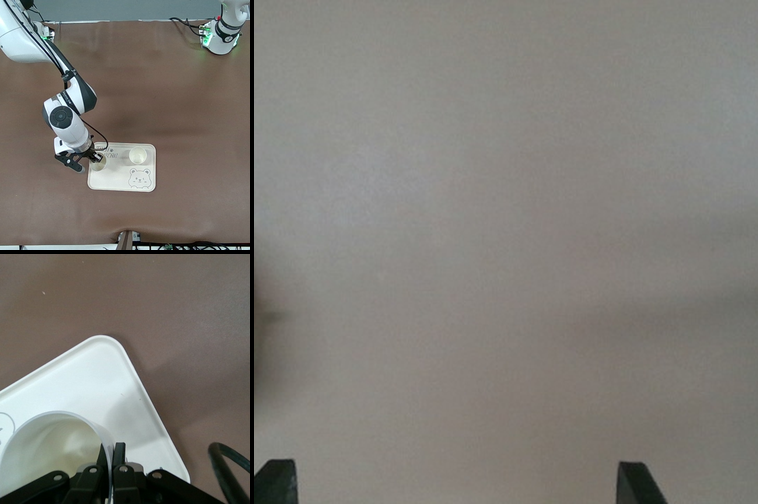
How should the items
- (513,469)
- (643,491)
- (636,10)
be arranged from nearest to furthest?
(643,491) → (636,10) → (513,469)

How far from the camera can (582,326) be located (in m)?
0.565

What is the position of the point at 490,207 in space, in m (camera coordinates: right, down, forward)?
(-0.017, -0.044, 0.556)

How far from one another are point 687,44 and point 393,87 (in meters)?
0.289

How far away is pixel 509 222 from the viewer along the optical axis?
0.557m

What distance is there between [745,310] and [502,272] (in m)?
0.252

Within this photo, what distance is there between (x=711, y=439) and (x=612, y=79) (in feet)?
1.269

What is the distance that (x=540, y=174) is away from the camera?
1.811ft

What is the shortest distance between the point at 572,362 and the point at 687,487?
190mm

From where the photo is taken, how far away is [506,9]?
0.538 m

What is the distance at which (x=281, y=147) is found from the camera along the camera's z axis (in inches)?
21.85

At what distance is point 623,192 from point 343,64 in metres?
0.307

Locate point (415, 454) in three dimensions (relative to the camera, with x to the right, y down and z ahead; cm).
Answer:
(-10.0, 22.3, 58.3)

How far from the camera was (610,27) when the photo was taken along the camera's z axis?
1.765 feet

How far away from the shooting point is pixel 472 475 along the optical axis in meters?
0.583

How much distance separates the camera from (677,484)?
1.897ft

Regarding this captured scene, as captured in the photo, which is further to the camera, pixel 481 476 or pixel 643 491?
pixel 481 476

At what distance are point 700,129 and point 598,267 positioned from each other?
6.57 inches

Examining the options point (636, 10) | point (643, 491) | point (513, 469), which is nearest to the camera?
point (643, 491)

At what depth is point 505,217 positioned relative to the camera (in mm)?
557

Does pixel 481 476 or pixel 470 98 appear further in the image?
pixel 481 476

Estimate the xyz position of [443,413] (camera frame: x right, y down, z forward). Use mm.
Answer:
(-68, 176, 578)
